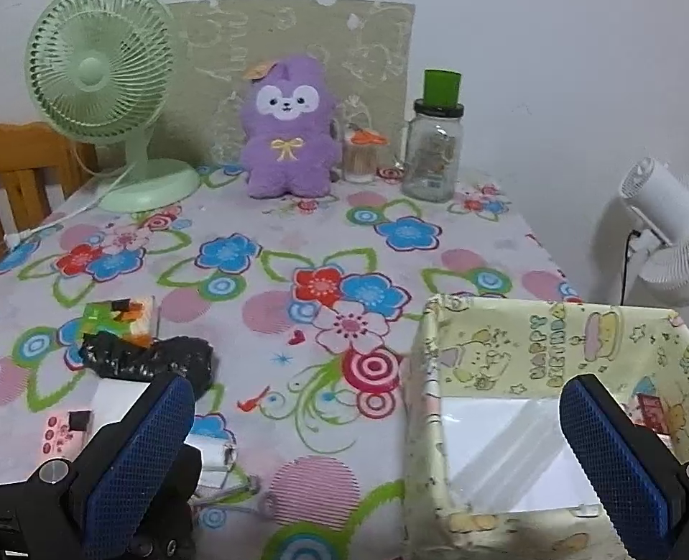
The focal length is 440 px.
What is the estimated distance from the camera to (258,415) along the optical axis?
31.3 centimetres

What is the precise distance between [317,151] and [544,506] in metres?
0.520

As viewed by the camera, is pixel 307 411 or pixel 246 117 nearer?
pixel 307 411

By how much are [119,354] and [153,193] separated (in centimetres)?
34.7

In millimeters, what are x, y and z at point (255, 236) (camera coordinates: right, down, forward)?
(-109, -52, 531)

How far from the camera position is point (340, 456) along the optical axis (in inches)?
11.27

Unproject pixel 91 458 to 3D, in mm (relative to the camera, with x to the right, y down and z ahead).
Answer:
(-51, 36, 73)

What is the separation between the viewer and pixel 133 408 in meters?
0.092

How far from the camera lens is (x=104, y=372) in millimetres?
304

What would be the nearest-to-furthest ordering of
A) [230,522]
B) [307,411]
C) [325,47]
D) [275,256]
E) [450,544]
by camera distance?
[450,544], [230,522], [307,411], [275,256], [325,47]

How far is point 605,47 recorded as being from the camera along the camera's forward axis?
2.010 feet

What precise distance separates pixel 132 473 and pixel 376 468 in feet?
0.745

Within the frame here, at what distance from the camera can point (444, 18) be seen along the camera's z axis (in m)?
0.604

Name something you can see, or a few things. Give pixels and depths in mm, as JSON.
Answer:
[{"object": "yellow paper box", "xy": [523, 333], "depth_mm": 275}]

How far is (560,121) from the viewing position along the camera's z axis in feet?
2.288

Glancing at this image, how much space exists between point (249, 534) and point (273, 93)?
0.561 meters

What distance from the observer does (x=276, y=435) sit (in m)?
0.298

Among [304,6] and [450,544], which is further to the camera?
[304,6]
